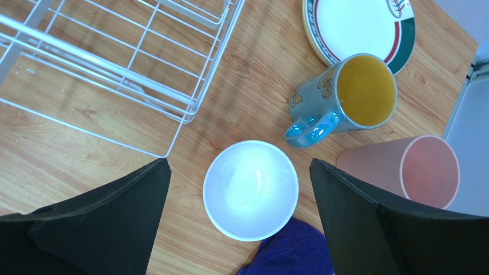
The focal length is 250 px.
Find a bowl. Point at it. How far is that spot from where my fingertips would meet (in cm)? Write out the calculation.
Where the fingertips would meet: at (240, 165), depth: about 14.9 cm
Bowl: at (250, 192), depth: about 33.5 cm
Ahead = object depth - fingertip depth = 33.5 - 14.9 = 18.6 cm
Right of the fingertips: about 1.3 cm
Down from the fingertips: about 5.9 cm
Distance = sqrt(ahead^2 + right^2 + down^2) = sqrt(18.6^2 + 1.3^2 + 5.9^2) = 19.6 cm
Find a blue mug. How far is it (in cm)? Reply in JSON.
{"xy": [347, 96], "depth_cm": 35.7}
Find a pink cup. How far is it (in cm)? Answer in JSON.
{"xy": [411, 174], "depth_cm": 33.0}
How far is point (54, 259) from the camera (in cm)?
6.0
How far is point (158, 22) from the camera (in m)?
0.33
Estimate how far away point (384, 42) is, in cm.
40.3
